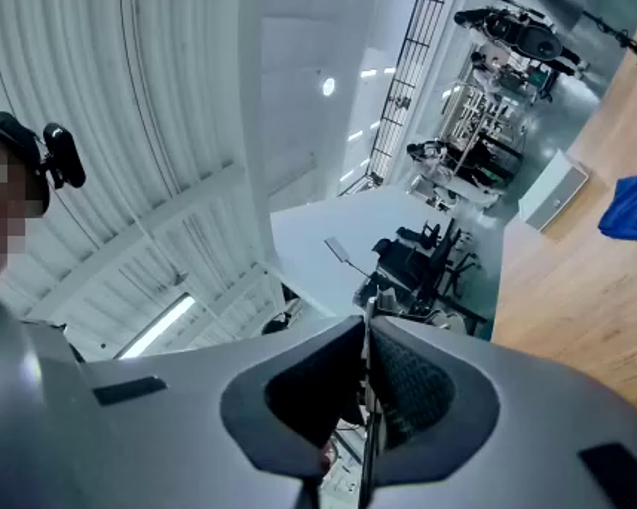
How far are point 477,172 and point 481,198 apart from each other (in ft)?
1.35

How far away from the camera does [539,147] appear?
4.928 ft

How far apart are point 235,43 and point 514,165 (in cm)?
332.8

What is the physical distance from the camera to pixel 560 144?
1.10 meters

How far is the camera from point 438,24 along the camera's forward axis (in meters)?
2.72

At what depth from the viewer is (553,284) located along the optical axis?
1.209ft

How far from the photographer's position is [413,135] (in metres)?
4.97

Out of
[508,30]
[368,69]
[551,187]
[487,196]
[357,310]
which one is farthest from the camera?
[368,69]

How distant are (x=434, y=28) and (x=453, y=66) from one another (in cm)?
98.5

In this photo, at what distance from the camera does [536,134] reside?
165.9cm

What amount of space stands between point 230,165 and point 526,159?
3392mm

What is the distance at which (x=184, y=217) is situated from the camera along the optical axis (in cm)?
191.2

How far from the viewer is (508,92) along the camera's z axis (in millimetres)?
2209

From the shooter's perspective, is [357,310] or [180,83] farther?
[357,310]

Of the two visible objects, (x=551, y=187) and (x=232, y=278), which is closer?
(x=551, y=187)

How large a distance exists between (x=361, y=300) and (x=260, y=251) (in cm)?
168.6

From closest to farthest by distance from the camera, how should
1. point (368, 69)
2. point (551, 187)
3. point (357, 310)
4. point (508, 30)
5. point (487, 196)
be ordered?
point (551, 187) → point (508, 30) → point (487, 196) → point (357, 310) → point (368, 69)

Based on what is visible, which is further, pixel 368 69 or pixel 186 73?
pixel 368 69

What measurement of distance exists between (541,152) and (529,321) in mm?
2423

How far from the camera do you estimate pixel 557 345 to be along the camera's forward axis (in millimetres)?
287

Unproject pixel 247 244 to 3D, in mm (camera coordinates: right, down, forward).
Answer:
(-1051, -136, 3354)

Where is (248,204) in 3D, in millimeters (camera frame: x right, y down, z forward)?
(-794, -544, 2493)

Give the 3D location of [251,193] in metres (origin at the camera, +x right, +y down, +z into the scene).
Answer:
(-0.717, -0.617, 2.318)
